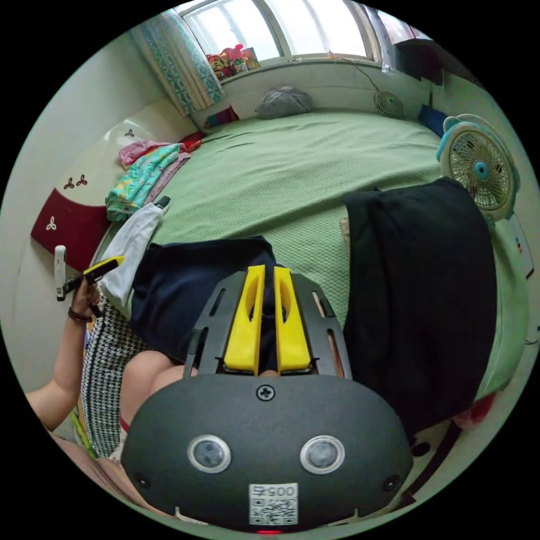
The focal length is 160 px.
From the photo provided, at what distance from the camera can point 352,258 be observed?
17.7 centimetres

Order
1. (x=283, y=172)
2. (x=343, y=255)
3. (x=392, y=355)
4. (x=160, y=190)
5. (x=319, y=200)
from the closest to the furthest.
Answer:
(x=392, y=355) → (x=343, y=255) → (x=319, y=200) → (x=283, y=172) → (x=160, y=190)

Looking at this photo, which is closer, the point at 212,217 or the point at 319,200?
the point at 319,200

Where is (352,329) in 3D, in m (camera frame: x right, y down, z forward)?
(0.088, 0.060, 0.149)

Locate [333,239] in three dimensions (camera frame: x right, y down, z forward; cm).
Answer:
(11.5, -6.3, 27.1)

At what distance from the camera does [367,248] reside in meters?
0.168

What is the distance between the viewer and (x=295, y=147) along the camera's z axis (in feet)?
1.584

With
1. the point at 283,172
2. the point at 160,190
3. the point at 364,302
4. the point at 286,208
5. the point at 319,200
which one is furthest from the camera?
the point at 160,190

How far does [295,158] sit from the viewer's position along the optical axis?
1.412 feet

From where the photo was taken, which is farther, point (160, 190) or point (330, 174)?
point (160, 190)

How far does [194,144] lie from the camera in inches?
32.02

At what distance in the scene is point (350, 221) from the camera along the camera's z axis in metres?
0.188

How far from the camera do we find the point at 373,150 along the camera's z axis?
0.372 metres

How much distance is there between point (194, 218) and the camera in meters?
0.425

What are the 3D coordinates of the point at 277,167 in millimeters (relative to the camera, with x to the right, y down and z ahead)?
(20, -327, 422)

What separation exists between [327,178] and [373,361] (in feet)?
1.339

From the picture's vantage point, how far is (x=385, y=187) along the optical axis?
0.915 feet

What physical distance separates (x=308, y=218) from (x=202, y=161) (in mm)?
743

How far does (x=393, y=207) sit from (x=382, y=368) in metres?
0.185

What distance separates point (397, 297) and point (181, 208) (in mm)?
606

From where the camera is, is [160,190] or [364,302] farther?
[160,190]

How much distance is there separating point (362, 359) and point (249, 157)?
69.2 cm

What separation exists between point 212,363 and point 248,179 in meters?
0.499
